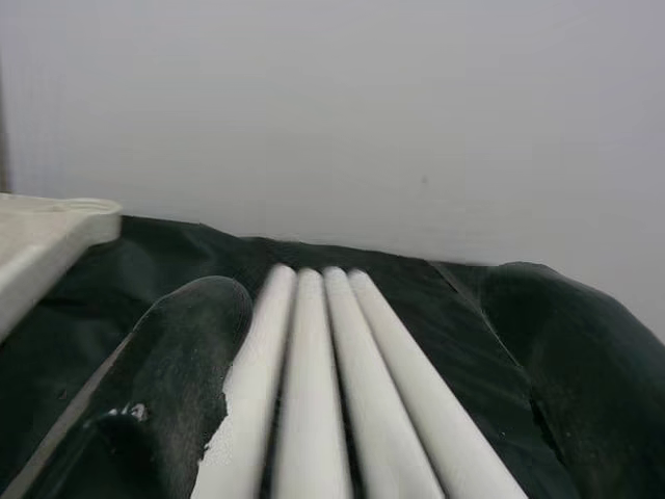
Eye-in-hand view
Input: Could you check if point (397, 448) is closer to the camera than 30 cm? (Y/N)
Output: Y
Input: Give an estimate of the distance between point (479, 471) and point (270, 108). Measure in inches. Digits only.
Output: 18.4
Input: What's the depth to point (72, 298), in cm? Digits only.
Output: 35.1
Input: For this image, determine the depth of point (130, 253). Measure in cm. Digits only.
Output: 45.8
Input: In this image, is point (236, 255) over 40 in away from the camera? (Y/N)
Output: N
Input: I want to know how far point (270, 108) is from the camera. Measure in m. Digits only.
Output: 0.545
